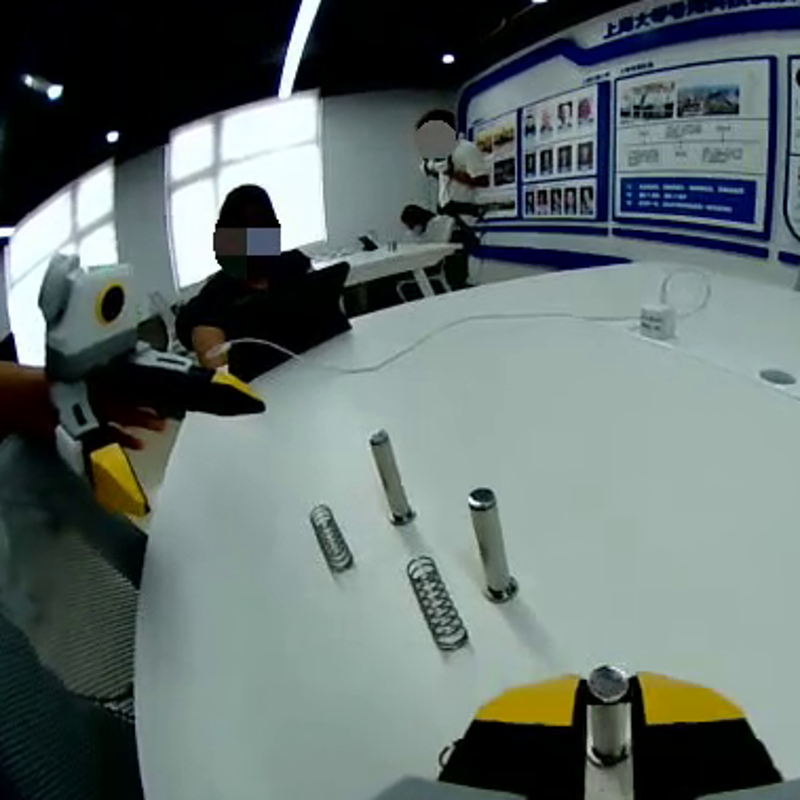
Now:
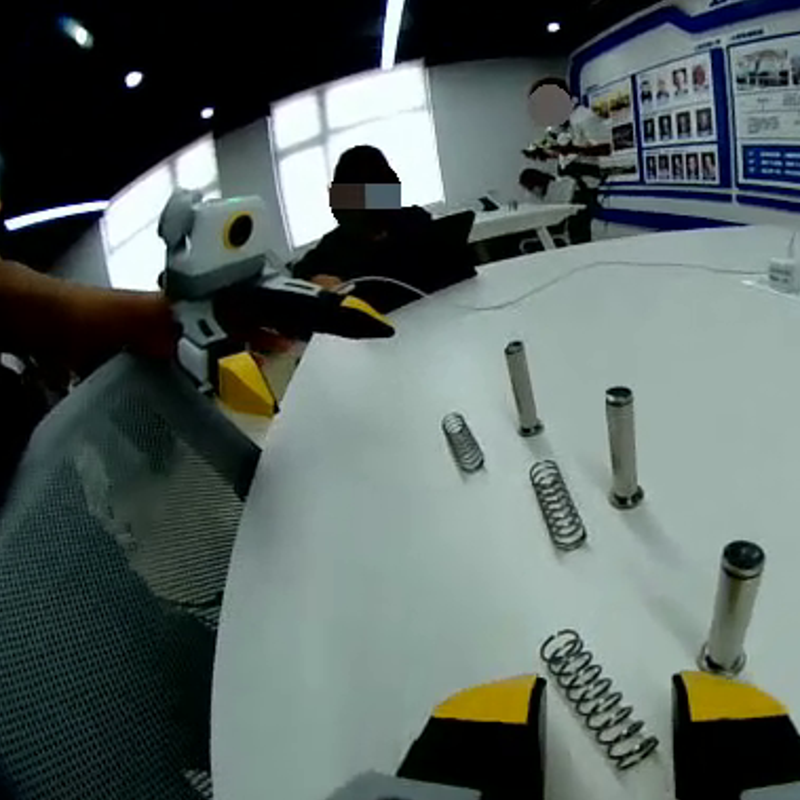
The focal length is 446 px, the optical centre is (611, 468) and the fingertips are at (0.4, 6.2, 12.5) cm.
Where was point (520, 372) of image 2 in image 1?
[387, 463]
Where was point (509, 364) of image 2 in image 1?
[375, 454]
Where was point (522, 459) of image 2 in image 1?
[397, 551]
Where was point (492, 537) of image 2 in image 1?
[375, 640]
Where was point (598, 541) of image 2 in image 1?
[478, 639]
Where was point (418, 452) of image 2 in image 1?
[292, 546]
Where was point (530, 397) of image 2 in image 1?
[399, 487]
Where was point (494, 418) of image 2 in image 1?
[366, 505]
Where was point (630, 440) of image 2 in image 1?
[497, 539]
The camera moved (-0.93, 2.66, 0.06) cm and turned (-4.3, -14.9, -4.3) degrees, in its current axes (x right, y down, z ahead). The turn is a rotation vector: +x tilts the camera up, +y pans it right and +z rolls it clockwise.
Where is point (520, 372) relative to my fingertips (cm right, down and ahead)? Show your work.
In image 1: (387, 463)
Lens distortion: large, but it mostly cancels out here
With the camera's turn undone = (387, 463) rotated by (4.3, 14.9, 4.3) degrees = (519, 420)
Disparity in y = 420 − 372 = 48 px
Pixels from centre = 420 − 468 = -48 px
Depth = (focal length × move down − pixels from centre × move ahead) ÷ disparity = (446 × 2.66 − (-48) × 0.06) ÷ 48 = (1186.36 − (-2.88)) ÷ 48 = 1189.24 ÷ 48 = 24.8 cm
Right of the camera ≈ -5.2 cm
Down from the camera ≈ -5.5 cm
From the fingertips = (right, down, depth) − fingertips = (-5.2, -5.5, 24.8) − (0.4, 6.2, 12.5) = (-5.6, -11.7, 12.3) cm
Is that point where the fingertips would close? no
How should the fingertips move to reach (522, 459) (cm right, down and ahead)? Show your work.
In image 1: (397, 551)
Lens distortion: too large to triangulate
Depth by eye ≈ 25.2 cm
Right of the camera = (x − centre x) × depth ÷ focal length = (522 − 611) × 25.2 ÷ 446 = -5.0 cm
Down from the camera = (y − centre y) × depth ÷ focal length = (459 − 468) × 25.2 ÷ 446 = -0.5 cm
From the fingertips = (right, down, depth) − fingertips = (-5.0, -0.5, 25.2) − (0.4, 6.2, 12.5) = (-5.4, -6.7, 12.7) cm
Is that point where the fingertips would close? no
